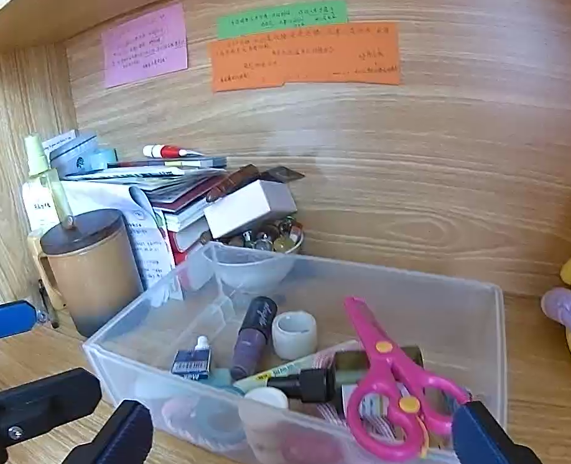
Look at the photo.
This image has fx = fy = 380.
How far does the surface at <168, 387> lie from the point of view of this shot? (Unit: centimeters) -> 20.2
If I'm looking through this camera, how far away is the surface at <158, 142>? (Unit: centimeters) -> 48.3
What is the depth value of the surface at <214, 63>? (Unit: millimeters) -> 409
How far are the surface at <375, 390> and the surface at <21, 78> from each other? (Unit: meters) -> 0.568
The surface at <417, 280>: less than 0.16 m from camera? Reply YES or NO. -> NO
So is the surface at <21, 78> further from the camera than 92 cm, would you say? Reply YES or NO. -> NO
